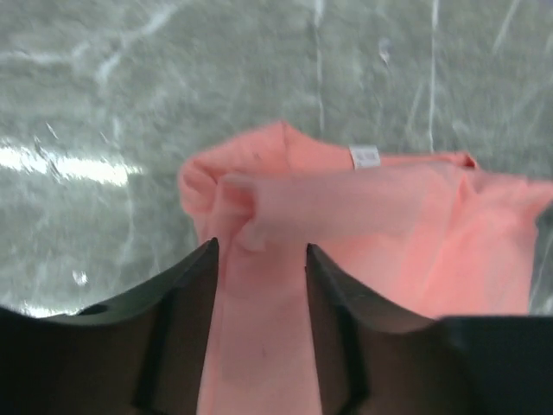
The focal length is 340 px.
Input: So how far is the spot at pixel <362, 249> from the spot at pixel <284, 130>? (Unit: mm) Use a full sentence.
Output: A straight line from the spot at pixel <362, 249> to the spot at pixel <284, 130> would be 92 millimetres long.
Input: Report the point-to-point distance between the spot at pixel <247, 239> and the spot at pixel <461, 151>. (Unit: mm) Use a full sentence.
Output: The distance of the spot at pixel <247, 239> from the spot at pixel <461, 151> is about 199 millimetres.
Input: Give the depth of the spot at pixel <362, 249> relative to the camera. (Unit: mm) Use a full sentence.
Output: From the lens, the spot at pixel <362, 249> is about 218 millimetres away.
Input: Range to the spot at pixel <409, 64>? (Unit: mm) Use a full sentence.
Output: By my estimate, the spot at pixel <409, 64> is 256 millimetres from the camera.
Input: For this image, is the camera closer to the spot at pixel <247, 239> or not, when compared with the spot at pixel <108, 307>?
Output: no
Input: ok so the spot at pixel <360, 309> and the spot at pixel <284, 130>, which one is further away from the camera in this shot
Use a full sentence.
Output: Seen from the camera, of the spot at pixel <360, 309> and the spot at pixel <284, 130> the further one is the spot at pixel <284, 130>.
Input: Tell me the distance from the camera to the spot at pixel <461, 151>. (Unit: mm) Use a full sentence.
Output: From the lens, the spot at pixel <461, 151> is about 278 millimetres away.
